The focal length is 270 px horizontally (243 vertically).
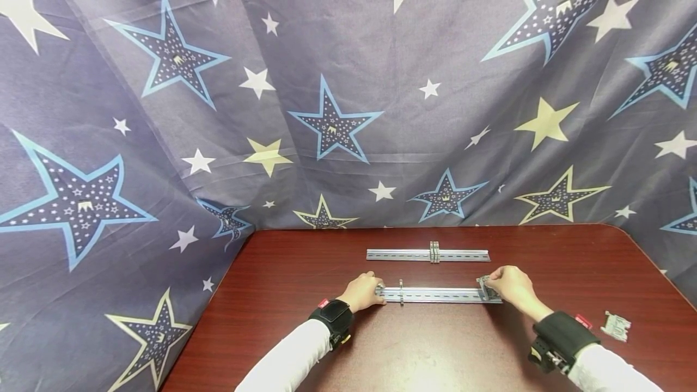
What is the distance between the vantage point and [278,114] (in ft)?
1.824

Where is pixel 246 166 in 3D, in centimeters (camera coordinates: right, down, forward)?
(-27.3, -7.9, 63.6)

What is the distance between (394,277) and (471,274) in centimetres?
17.6

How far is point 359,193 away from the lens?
633 mm

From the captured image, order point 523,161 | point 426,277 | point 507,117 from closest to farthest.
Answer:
point 507,117 < point 523,161 < point 426,277

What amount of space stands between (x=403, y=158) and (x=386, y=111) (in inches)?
4.34

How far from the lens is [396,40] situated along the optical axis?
16.07 inches

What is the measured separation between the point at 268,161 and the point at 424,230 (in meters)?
0.457

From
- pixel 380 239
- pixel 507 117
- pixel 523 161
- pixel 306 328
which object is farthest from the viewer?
pixel 380 239

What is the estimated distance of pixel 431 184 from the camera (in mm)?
615

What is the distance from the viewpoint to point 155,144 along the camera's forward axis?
53.8cm

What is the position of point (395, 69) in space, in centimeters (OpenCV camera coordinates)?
(5.7, -23.1, 43.6)

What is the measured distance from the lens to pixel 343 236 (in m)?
0.770

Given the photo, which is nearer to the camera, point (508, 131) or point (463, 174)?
point (508, 131)

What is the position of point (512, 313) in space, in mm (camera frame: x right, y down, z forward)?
(302, 259, 531)

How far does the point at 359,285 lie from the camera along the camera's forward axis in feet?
1.704

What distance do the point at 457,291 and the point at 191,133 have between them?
2.267ft

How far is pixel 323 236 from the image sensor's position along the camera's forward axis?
0.779 meters

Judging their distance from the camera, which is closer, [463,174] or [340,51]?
[340,51]

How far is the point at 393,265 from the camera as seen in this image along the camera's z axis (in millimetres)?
657

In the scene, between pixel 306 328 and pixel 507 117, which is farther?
pixel 507 117

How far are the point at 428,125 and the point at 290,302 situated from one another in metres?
0.518

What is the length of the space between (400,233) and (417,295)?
0.680 feet
